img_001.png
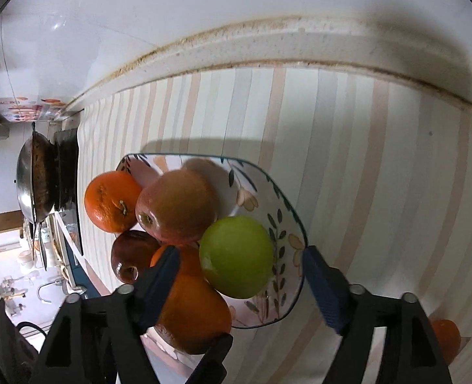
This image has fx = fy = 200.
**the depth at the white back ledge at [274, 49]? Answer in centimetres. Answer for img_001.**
13cm.

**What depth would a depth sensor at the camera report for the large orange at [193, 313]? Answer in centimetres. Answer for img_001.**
11cm.

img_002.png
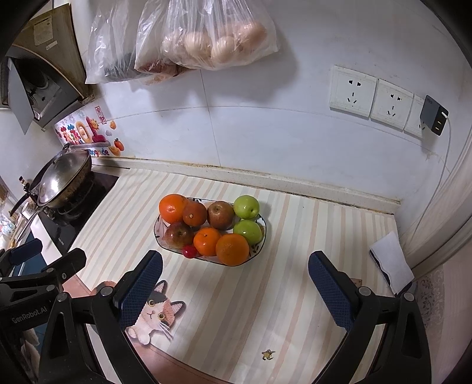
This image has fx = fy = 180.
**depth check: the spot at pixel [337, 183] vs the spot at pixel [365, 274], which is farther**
The spot at pixel [337, 183].

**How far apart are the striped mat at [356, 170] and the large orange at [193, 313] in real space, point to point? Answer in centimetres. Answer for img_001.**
15cm.

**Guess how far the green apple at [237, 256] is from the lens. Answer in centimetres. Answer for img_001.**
12cm.

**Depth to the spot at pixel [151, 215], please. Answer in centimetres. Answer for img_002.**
48cm.

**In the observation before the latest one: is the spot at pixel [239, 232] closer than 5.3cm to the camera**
No.

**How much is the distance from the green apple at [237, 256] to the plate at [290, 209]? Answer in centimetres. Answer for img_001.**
4cm.

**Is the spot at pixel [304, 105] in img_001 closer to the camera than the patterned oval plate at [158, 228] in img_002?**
Yes.

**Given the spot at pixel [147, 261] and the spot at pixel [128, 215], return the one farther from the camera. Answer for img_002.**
The spot at pixel [128, 215].

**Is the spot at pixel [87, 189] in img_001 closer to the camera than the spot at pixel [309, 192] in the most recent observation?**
Yes.

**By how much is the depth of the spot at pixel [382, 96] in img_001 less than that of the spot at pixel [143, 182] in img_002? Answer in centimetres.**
48cm.

